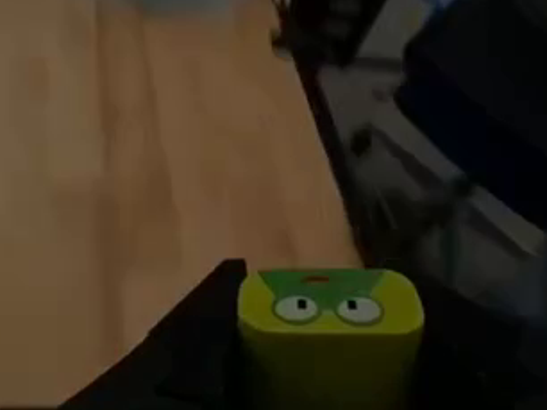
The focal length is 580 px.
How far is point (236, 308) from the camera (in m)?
0.08
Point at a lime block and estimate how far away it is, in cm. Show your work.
Position in the image: (331, 376)
Endpoints: (245, 384), (410, 384)
Apparent size = 410 - 245 = 165 px
True size: about 2.2 cm
Distance = focal length * true size / apparent size = 580 * 2.2 / 165 = 7.7 cm
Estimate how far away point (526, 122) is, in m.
1.06
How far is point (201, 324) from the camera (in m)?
0.08
